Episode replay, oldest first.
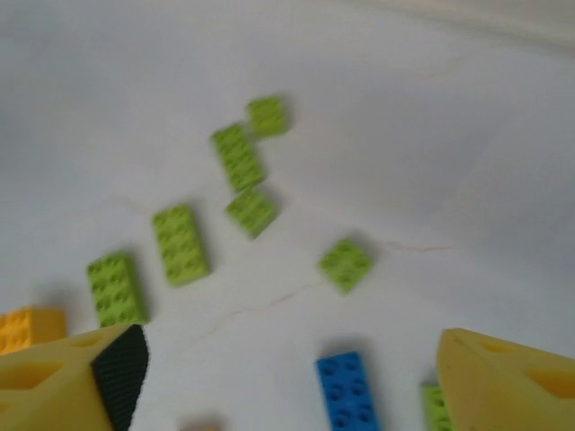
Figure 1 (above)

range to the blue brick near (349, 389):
237 mm.
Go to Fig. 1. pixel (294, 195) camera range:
311 mm.
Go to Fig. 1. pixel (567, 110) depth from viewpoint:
306 mm.
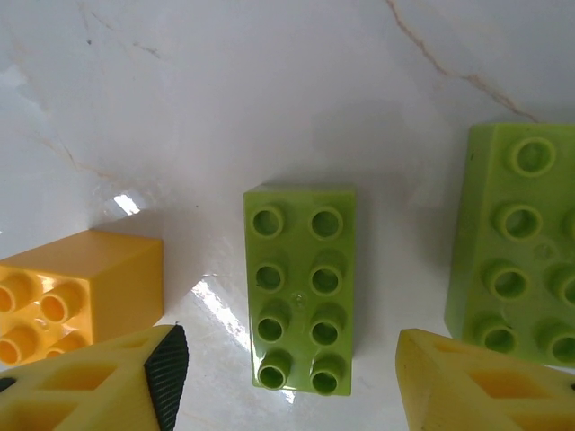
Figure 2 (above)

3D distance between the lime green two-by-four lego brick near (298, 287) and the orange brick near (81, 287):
60 mm.
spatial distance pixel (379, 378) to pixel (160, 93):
125 mm.
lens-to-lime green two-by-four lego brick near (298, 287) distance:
104 mm.
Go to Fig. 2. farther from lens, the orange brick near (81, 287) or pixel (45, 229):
Pixel (45, 229).
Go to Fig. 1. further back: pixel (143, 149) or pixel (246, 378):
Pixel (143, 149).
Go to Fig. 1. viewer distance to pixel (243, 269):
295 mm.
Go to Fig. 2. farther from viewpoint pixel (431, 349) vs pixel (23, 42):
Pixel (23, 42).
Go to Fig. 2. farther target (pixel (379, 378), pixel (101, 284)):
Pixel (379, 378).
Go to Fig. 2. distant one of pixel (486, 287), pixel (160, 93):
Pixel (160, 93).
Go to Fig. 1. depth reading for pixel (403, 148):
313 mm.
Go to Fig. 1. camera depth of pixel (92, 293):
286 mm.
